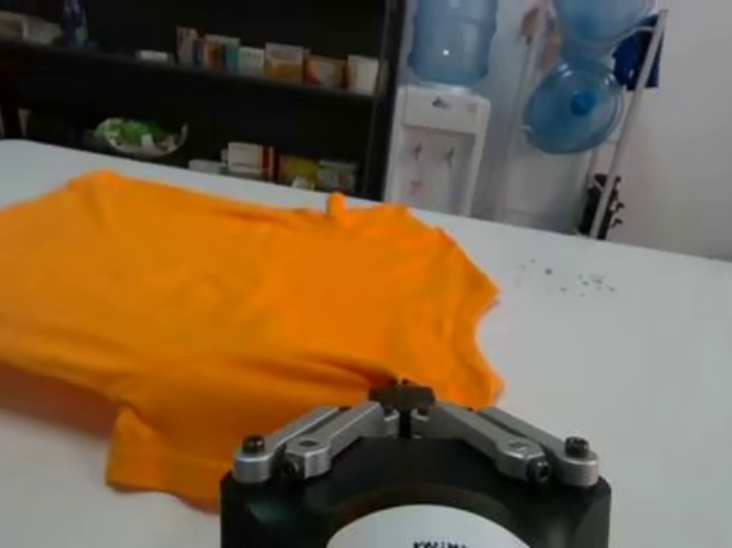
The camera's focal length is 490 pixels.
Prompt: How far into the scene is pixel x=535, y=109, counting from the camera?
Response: 1.51 metres

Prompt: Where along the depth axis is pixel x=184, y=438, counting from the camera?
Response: 0.28 metres

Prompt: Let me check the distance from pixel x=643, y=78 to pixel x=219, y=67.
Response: 1.49 metres

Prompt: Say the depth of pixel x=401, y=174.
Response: 1.65 metres

